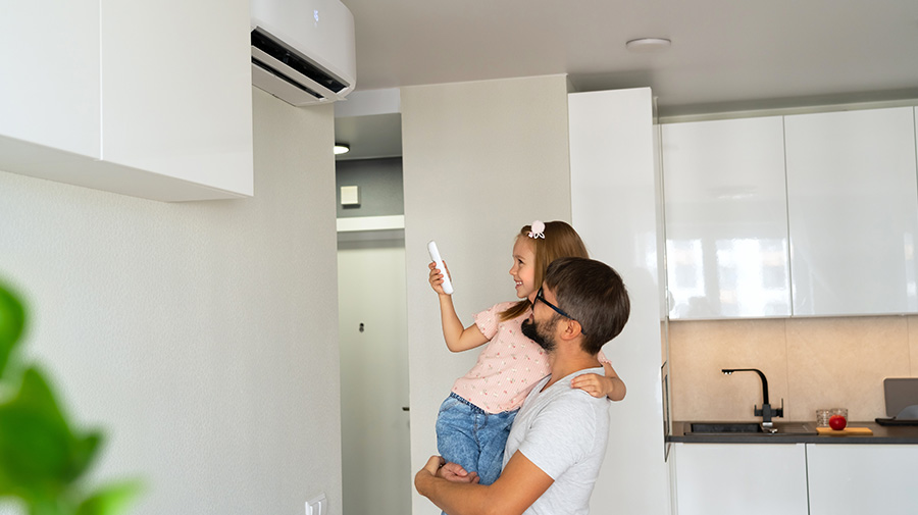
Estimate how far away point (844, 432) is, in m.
3.81
